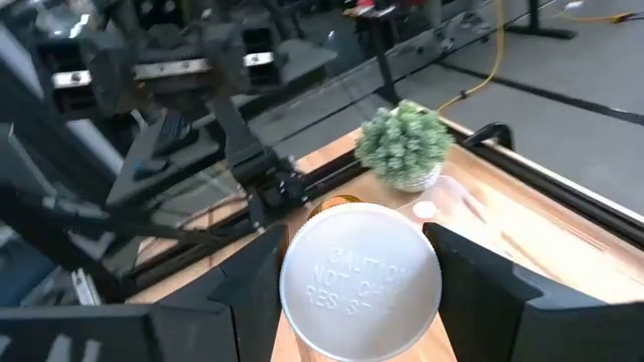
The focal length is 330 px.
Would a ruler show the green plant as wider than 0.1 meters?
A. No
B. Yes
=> B.
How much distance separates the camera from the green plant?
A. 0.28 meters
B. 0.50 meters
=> B.
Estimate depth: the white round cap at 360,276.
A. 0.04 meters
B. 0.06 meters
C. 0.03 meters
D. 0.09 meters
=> D.
